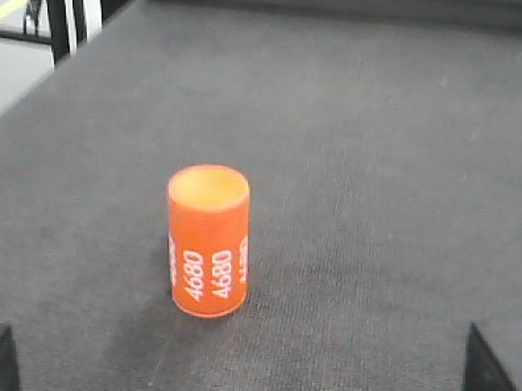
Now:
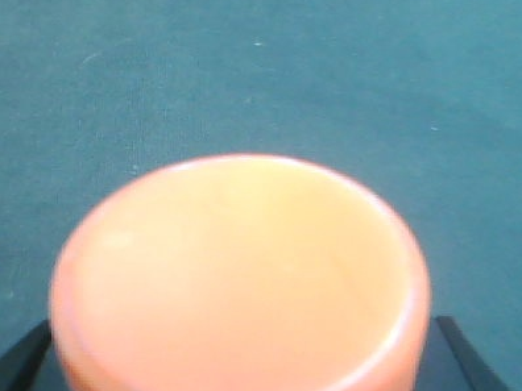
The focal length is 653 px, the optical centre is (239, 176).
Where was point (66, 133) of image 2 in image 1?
[280, 174]
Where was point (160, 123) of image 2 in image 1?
[371, 181]
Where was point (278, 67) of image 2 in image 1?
[495, 157]
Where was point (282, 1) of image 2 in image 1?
[499, 109]
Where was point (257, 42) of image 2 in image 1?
[473, 135]
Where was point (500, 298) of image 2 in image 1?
out of view
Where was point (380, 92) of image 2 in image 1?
out of view
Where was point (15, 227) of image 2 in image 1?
hidden
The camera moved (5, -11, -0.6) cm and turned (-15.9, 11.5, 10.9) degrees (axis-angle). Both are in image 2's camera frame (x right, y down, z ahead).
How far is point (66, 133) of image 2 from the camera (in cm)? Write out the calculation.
In image 1: (280, 174)
Lens distortion: small
With the camera's turn undone = (280, 174) rotated by (15.9, -11.5, -10.9) degrees = (128, -8)
Disparity in y = -8 − 133 = -141 px
Pixels from centre = -8 − 176 = -184 px
Depth = (focal length × move down − pixels from centre × move ahead) / disparity = (653 × (-11) − (-184) × (-0.6)) / (-141) = (-7183 − 110.4) / (-141) = -7293.4 / (-141) = 51.7 cm
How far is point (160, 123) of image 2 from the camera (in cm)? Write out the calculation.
In image 1: (371, 181)
Lens distortion: small
With the camera's turn undone = (371, 181) rotated by (15.9, -11.5, -10.9) degrees = (222, -16)
Disparity in y = -16 − 123 = -139 px
Pixels from centre = -16 − 176 = -192 px
Depth = (focal length × move down − pixels from centre × move ahead) / disparity = (653 × (-11) − (-192) × (-0.6)) / (-139) = (-7183 − 115.2) / (-139) = -7298.2 / (-139) = 52.5 cm
